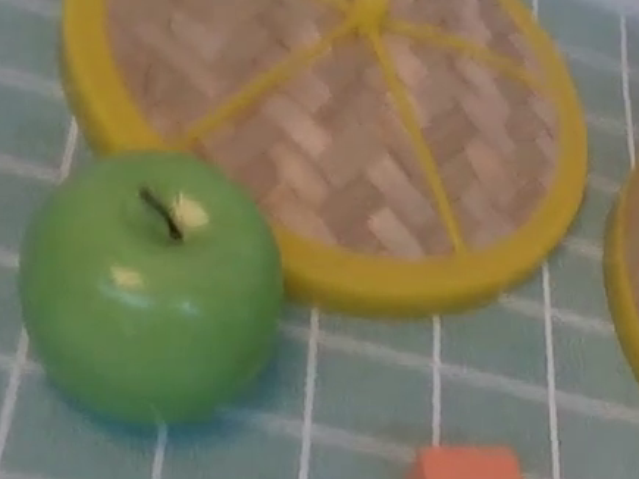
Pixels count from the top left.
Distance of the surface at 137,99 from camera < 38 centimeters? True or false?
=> False
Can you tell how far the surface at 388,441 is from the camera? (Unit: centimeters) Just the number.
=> 47.2
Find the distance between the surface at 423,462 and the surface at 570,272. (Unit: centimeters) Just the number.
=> 15.6
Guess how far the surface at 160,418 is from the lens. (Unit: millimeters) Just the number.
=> 423
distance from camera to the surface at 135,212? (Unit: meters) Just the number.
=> 0.408
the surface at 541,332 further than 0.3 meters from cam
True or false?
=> True
